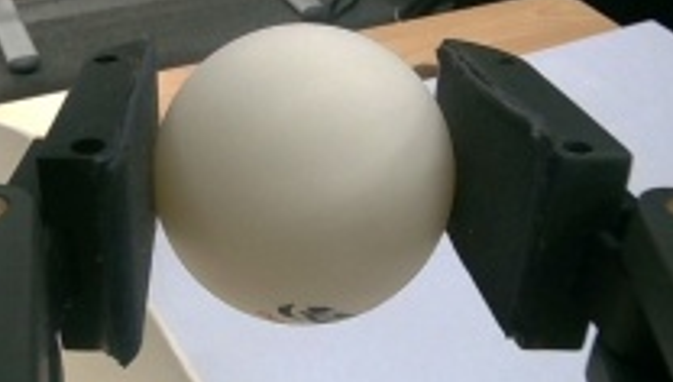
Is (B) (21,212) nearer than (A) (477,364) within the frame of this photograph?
Yes

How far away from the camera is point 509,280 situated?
93 mm

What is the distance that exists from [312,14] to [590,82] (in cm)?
143.4

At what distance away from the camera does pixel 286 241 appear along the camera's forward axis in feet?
0.323

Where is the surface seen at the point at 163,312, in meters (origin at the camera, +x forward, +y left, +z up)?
(0.341, 0.086, -0.060)

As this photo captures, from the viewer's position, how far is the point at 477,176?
0.103 metres

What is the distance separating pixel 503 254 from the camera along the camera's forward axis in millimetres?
94

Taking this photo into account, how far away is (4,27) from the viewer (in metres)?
1.563

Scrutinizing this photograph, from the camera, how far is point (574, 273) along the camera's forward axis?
0.293ft

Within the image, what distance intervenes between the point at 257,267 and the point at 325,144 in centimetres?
2.0

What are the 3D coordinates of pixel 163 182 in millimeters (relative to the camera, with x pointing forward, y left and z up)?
(102, 26, 1)

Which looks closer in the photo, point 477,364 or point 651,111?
point 477,364

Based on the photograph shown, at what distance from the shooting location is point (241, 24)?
1.875 metres

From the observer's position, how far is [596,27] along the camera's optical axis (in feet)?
2.341

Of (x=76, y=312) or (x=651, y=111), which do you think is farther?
(x=651, y=111)

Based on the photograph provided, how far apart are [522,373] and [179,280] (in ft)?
0.580

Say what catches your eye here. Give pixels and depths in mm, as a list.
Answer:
- cream ping-pong ball (305,169): 98 mm

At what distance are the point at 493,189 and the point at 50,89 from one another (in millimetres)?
1573
